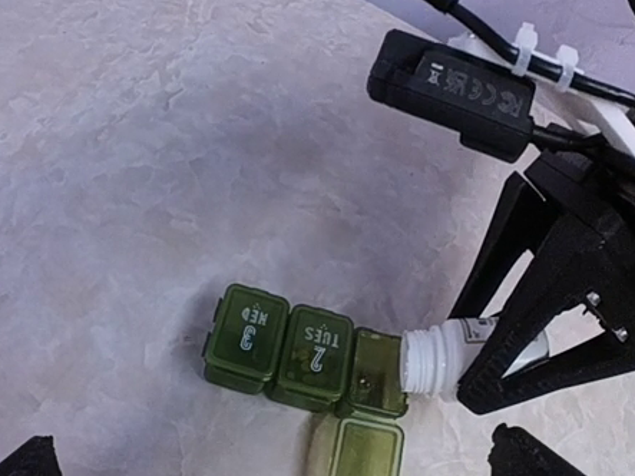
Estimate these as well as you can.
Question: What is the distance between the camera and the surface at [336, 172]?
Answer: About 32.0 centimetres from the camera.

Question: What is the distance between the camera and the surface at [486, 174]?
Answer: About 37.2 centimetres from the camera.

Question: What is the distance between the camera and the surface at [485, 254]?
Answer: About 20.3 centimetres from the camera.

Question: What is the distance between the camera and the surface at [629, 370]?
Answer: About 15.5 centimetres from the camera.

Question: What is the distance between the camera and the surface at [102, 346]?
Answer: About 20.1 centimetres from the camera.

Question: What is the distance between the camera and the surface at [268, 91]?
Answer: About 35.7 centimetres from the camera.

